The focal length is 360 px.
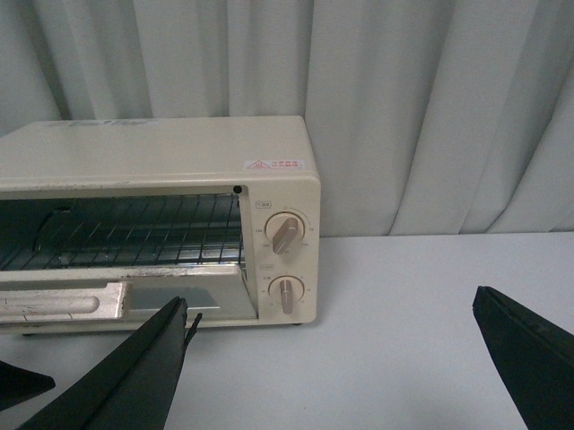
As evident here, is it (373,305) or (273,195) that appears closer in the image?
(273,195)

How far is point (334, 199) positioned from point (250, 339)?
0.815 feet

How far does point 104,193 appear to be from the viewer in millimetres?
304

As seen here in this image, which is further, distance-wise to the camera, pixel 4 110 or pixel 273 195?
pixel 4 110

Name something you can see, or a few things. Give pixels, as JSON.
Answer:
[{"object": "oven", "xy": [153, 148]}]

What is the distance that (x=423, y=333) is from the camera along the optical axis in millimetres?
424

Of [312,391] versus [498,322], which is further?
[312,391]

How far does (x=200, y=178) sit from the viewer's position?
304 mm

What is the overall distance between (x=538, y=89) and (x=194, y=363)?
54.1 cm

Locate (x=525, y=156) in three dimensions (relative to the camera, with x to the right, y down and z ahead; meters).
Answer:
(0.346, -0.092, 0.514)

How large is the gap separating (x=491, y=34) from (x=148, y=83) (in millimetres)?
405

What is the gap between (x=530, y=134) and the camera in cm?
49.5

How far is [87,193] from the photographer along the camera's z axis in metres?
0.302

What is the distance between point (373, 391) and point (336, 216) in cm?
28.0

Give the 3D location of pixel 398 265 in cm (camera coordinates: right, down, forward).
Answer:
(16.7, 6.9, 53.5)

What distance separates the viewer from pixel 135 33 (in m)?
0.420

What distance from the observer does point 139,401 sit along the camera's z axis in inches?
2.92

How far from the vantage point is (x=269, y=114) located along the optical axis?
472mm
